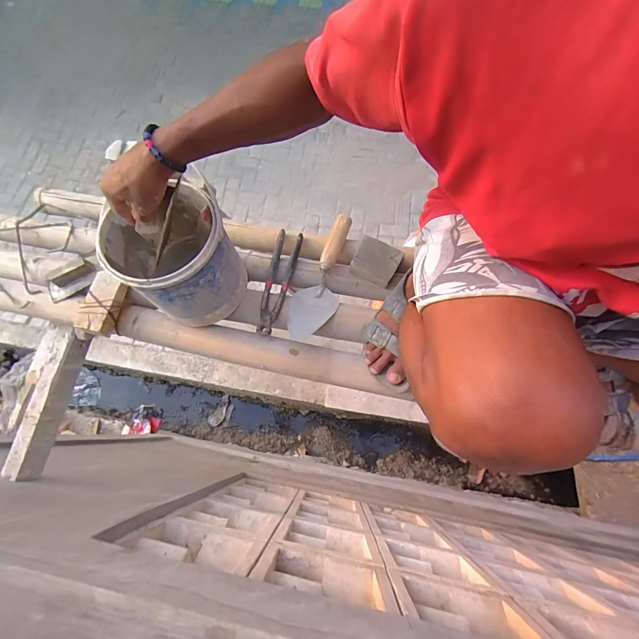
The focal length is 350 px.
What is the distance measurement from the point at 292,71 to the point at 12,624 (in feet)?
1.842

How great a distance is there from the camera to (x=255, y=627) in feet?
1.061

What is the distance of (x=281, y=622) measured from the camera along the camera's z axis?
336mm

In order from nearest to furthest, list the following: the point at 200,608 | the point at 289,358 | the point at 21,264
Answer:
the point at 200,608
the point at 289,358
the point at 21,264

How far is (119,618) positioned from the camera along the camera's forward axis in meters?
0.314

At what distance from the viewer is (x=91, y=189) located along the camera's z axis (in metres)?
2.268

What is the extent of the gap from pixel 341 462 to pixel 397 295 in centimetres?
172.2

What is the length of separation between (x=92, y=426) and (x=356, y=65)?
2.083m

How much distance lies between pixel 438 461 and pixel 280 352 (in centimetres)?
178.2

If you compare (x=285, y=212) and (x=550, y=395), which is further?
(x=285, y=212)

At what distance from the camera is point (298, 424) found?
2178 millimetres

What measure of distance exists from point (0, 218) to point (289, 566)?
887 mm

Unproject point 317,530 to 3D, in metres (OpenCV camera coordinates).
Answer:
(-0.005, 0.441, 0.732)

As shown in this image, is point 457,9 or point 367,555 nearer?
point 457,9

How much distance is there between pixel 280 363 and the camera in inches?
25.10

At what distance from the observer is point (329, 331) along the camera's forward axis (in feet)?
2.073

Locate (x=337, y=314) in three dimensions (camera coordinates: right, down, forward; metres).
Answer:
(0.032, -0.009, 0.635)

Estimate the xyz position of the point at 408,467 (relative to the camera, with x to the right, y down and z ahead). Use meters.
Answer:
(0.518, 0.856, 2.036)

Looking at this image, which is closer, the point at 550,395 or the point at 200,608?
the point at 550,395

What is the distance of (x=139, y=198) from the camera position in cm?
42.4

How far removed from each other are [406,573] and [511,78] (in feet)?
2.148

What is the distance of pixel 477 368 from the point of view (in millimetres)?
251

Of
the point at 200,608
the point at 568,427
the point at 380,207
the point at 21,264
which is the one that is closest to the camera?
the point at 568,427
